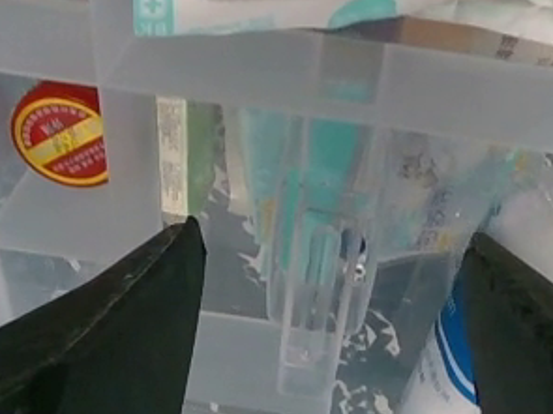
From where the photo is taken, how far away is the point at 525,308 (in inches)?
3.83

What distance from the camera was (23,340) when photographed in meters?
0.090

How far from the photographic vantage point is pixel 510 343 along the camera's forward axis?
0.103 meters

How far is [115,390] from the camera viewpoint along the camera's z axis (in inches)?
3.82

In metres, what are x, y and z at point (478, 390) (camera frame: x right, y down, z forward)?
(0.035, 0.032, 0.127)

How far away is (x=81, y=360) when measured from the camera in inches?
3.36

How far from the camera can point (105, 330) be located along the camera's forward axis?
9.4cm

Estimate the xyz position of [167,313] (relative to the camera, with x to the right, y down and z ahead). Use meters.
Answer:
(-0.017, 0.017, 0.123)

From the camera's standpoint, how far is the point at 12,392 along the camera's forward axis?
0.228ft

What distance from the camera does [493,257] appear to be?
120mm

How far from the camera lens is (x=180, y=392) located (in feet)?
0.438
